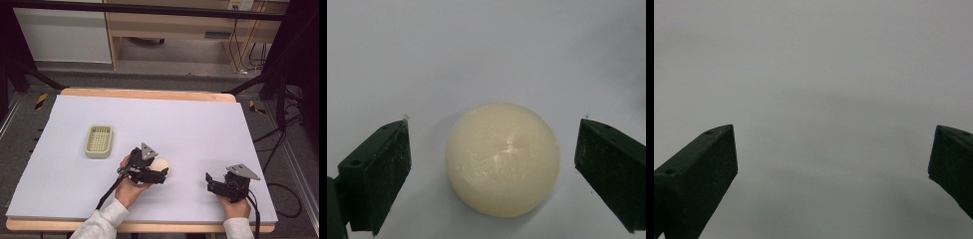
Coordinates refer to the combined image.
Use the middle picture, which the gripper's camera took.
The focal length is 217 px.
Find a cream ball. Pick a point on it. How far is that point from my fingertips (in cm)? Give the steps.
Where the fingertips would meet: pixel (489, 133), depth ≈ 11.4 cm
Cream ball: pixel (504, 158), depth ≈ 11.6 cm
Forward = object depth - fingertip depth = 11.6 - 11.4 = 0.2 cm
Right of the fingertips ≈ 0.8 cm
Down from the fingertips ≈ 1.3 cm
Distance = √(forward² + right² + down²) = √(0.2² + 0.8² + 1.3²) = 1.5 cm
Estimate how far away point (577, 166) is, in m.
0.097
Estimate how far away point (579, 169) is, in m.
0.095
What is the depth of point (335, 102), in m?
0.171
